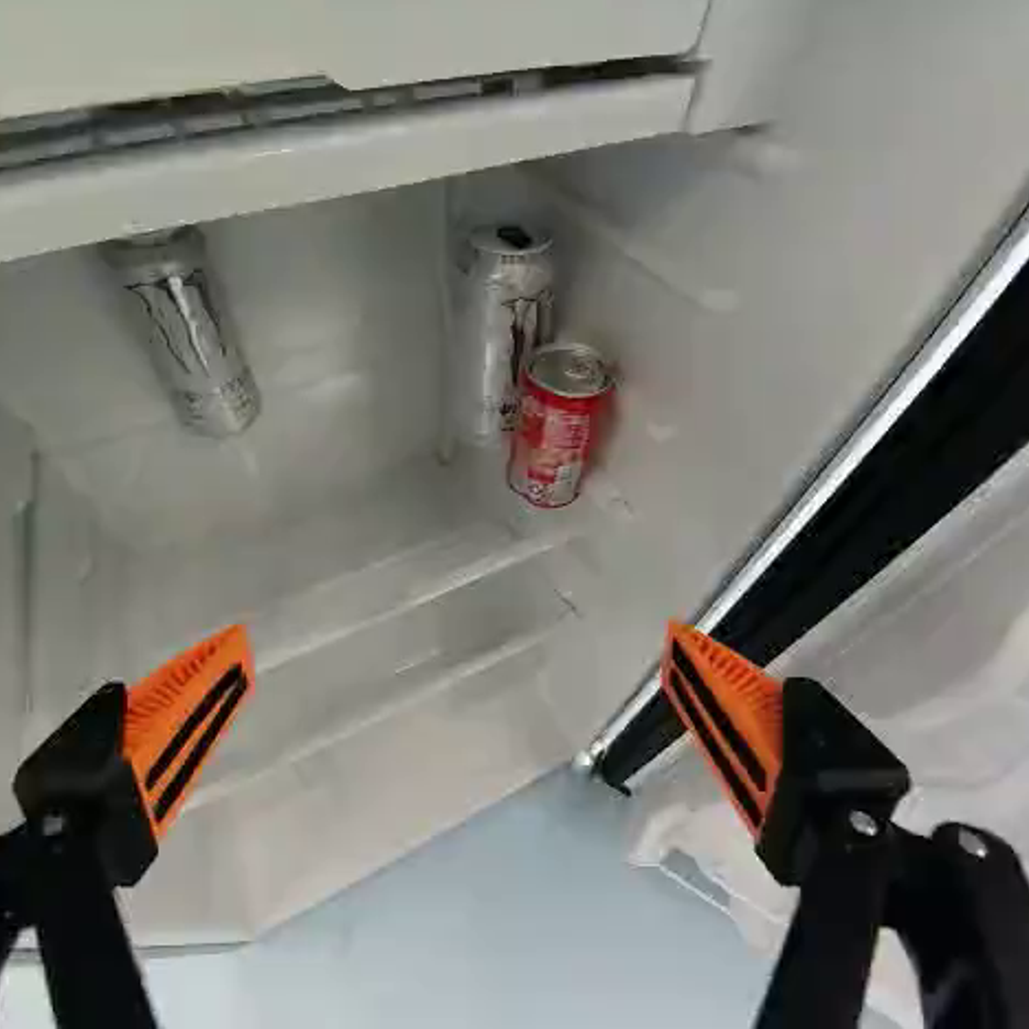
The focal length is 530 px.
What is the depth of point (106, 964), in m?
0.08
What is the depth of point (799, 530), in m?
0.29
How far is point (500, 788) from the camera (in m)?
0.63
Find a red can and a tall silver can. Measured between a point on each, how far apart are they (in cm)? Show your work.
Red can: pixel (559, 423), depth ≈ 31.5 cm
Tall silver can: pixel (504, 328), depth ≈ 33.0 cm
Gap across the image ≈ 7.0 cm
Depth gap = 33.0 − 31.5 = 1.5 cm
Distance = √(gap across the image² + depth gap²) = √(7.0² + 1.5²) = 7.2 cm
